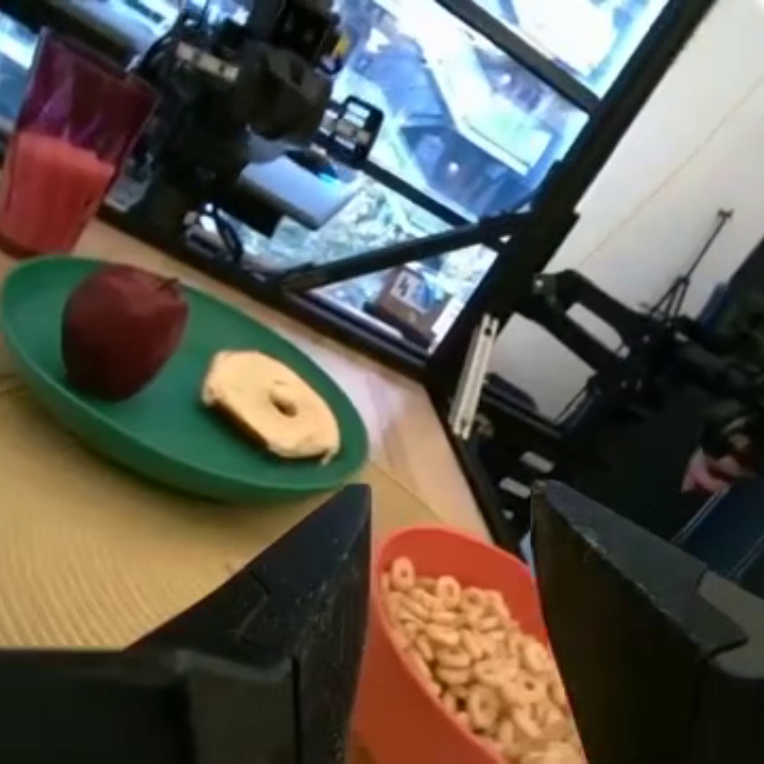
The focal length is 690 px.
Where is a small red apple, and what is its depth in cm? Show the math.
Location: (126, 317)
Endpoints: (101, 398), (138, 270)
Apparent size = sqrt((138 - 101)^2 + (398 - 270)^2) = 133 px
True size ≈ 7.6 cm
Distance from the camera = focal length * true size / apparent size = 690 * 7.6 / 133 = 39.4 cm
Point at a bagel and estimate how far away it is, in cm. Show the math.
Location: (257, 391)
Endpoints: (213, 362), (337, 451)
Apparent size = sqrt((337 - 213)^2 + (451 - 362)^2) = 153 px
True size ≈ 10.5 cm
Distance from the camera = focal length * true size / apparent size = 690 * 10.5 / 153 = 47.4 cm
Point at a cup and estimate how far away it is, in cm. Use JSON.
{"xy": [88, 107], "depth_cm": 48.4}
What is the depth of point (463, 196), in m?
3.650
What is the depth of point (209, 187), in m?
0.721
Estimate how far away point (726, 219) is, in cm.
358.1
